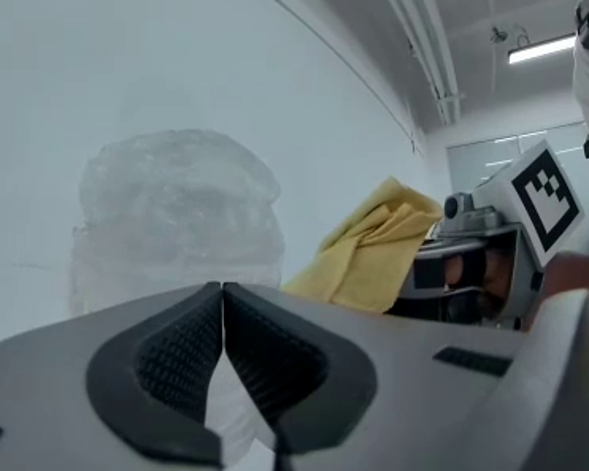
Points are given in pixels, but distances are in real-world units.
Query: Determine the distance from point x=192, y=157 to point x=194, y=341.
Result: around 5.7in
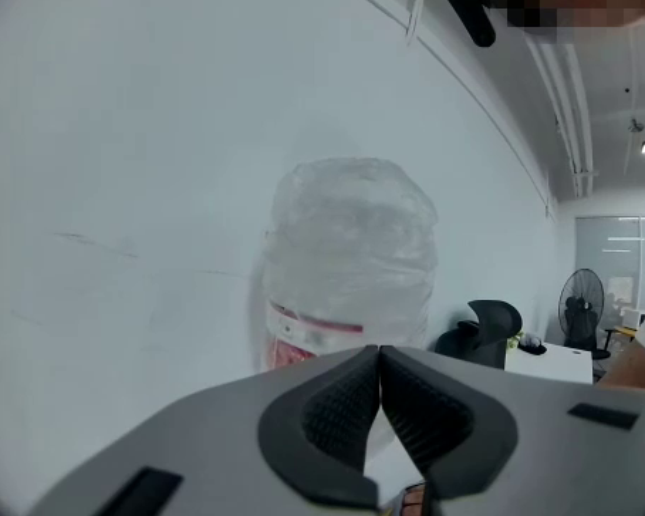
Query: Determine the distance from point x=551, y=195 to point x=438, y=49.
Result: around 87.7in
